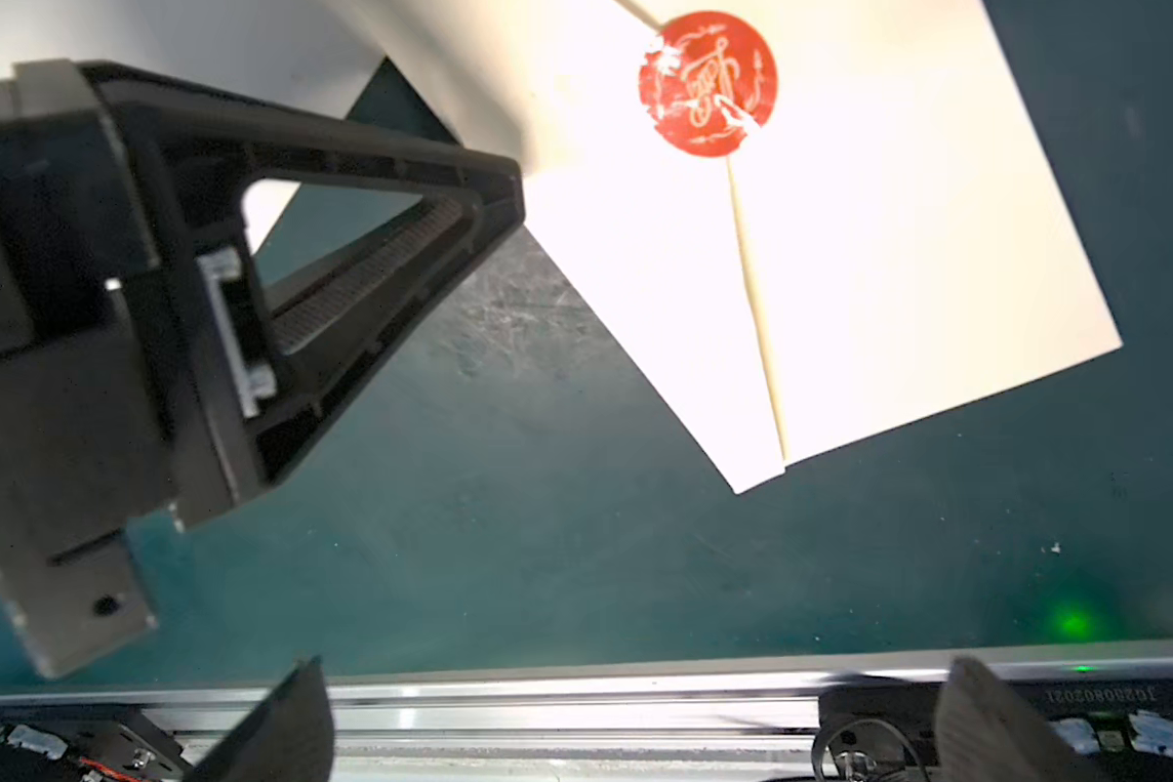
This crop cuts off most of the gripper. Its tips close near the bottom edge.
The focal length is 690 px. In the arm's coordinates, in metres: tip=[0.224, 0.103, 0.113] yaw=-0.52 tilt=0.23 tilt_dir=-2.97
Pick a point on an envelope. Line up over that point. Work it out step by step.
Envelope: at (913, 224)
Where the gripper would land: (697, 280)
Gap right in the image: about 0.050 m
Gap up in the image: about 0.019 m
Image right, in the arm's axes = (cos(yaw), sin(yaw)) = (cos(-0.52), sin(-0.52)) = (0.868, -0.497)
Image up, in the arm's axes = (-sin(yaw), cos(yaw)) = (0.497, 0.868)
Move = gap right * image right + gap up * image up = 0.050 * (0.868, -0.497) + 0.019 * (0.497, 0.868) = (0.053, -0.008) m
Goal = tip + move = (0.224, 0.103) + (0.053, -0.008) = (0.277, 0.095) m
Distance to move = sqrt(0.053^2 + (-0.008)^2) = 0.054 m
Lined up before moving (within 0.02 m)? 0.054 >= 0.02, so no
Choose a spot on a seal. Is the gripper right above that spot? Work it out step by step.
Seal: at (705, 84)
Where the gripper would land: (697, 280)
Gap right in the image: about -0.001 m
Gap up in the image: about 0.048 m
Image right, in the arm's axes = (cos(yaw), sin(yaw)) = (cos(-0.52), sin(-0.52)) = (0.868, -0.497)
Image up, in the arm's axes = (-sin(yaw), cos(yaw)) = (0.497, 0.868)
Move = gap right * image right + gap up * image up = -0.001 * (0.868, -0.497) + 0.048 * (0.497, 0.868) = (0.023, 0.042) m
Goal = tip + move = (0.224, 0.103) + (0.023, 0.042) = (0.247, 0.145) m
Distance to move = sqrt(0.023^2 + 0.042^2) = 0.048 m
Lined up (within 0.02 m)? 0.048 >= 0.02, so no
